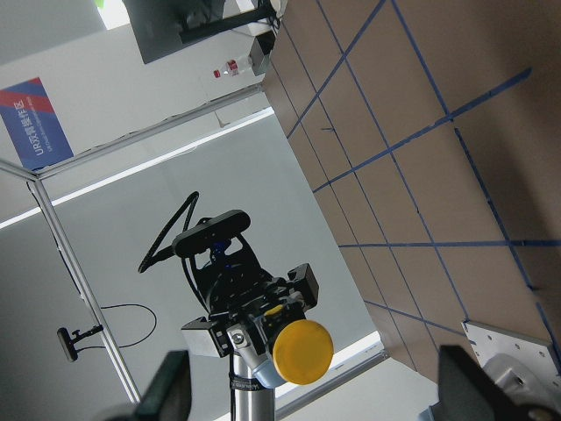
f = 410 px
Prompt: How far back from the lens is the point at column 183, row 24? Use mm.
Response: 1349 mm

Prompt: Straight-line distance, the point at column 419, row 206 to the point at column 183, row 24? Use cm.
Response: 97.9 cm

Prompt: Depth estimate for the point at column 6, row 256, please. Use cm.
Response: 232.8 cm

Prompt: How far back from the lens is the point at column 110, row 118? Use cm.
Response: 259.2 cm

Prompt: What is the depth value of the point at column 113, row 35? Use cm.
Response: 263.7 cm

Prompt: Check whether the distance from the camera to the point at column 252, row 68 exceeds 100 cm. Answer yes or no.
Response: Yes

